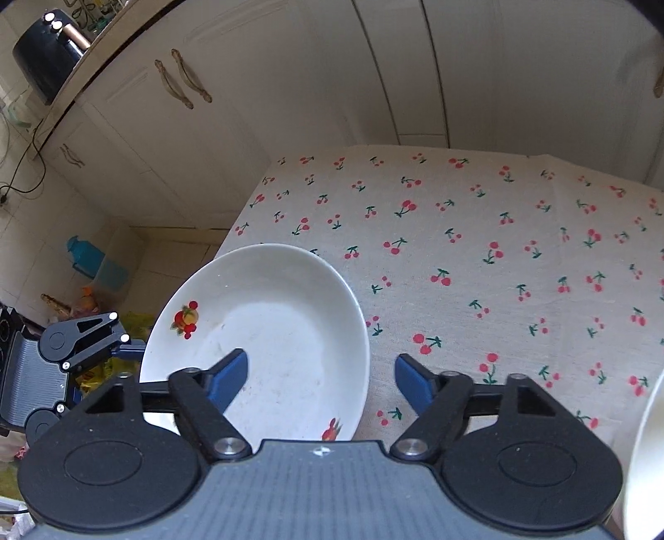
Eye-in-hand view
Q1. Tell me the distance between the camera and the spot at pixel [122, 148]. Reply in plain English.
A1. Estimated at 73.2 cm.

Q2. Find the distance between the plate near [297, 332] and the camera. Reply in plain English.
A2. It's about 21.1 cm away.

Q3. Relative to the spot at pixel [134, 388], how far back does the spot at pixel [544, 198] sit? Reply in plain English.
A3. Depth difference is 10.6 cm.

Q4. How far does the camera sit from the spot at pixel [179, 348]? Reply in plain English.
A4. Maybe 22.3 cm.

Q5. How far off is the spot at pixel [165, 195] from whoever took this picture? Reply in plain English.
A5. 93.6 cm, roughly.

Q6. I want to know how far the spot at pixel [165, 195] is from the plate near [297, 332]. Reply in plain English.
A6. 95.7 cm

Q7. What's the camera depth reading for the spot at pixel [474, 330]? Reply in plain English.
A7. Roughly 16.7 cm.

